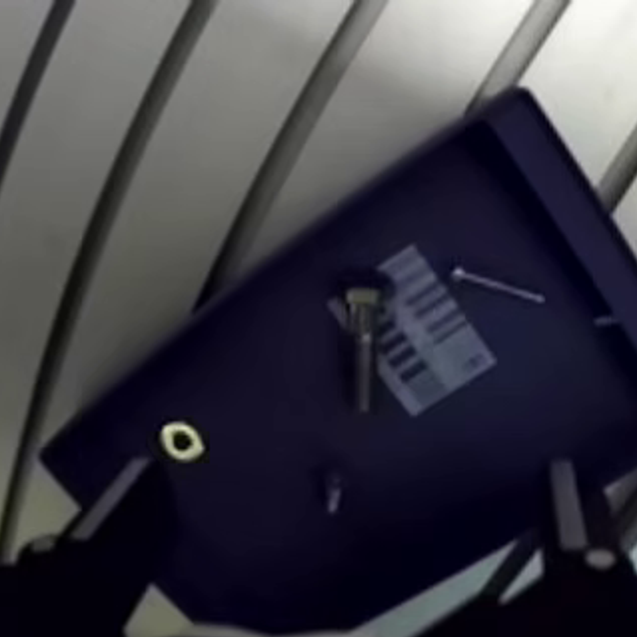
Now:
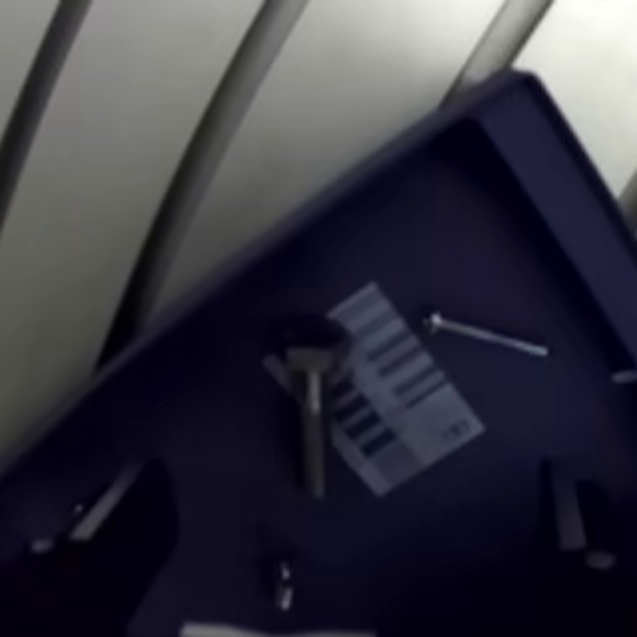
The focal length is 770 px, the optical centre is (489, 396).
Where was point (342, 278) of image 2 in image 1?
[389, 241]
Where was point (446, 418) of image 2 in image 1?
[466, 352]
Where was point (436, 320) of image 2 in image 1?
[458, 272]
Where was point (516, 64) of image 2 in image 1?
[520, 83]
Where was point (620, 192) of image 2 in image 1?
[598, 180]
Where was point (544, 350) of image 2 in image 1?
[541, 298]
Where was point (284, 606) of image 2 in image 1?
[332, 508]
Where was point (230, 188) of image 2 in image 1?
[305, 173]
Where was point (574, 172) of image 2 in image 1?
[557, 160]
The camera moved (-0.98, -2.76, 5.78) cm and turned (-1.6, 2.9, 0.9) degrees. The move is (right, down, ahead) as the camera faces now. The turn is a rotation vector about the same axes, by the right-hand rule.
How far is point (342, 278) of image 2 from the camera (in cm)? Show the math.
Same point in image 1: (389, 241)
Lens distortion: small
With the camera's turn undone = (389, 241) rotated by (1.6, -2.9, -0.9) degrees = (346, 219)
Disparity in y = 219 − 278 = -59 px
Pixels from centre = 219 − 396 = -177 px
Depth = (focal length × move down − pixels from centre × move ahead) ÷ disparity = (770 × (-2.76) − (-177) × 5.78) ÷ (-59) = (-2125.2 − (-1023.06)) ÷ (-59) = -1102.14 ÷ (-59) = 18.7 cm
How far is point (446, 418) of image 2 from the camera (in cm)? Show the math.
Same point in image 1: (466, 352)
Lens distortion: small
With the camera's turn undone = (466, 352) rotated by (1.6, -2.9, -0.9) degrees = (426, 331)
Disparity in y = 331 − 418 = -87 px
Pixels from centre = 331 − 396 = -65 px
Depth = (focal length × move down − pixels from centre × move ahead) ÷ disparity = (770 × (-2.76) − (-65) × 5.78) ÷ (-87) = (-2125.2 − (-375.7)) ÷ (-87) = -1749.5 ÷ (-87) = 20.1 cm
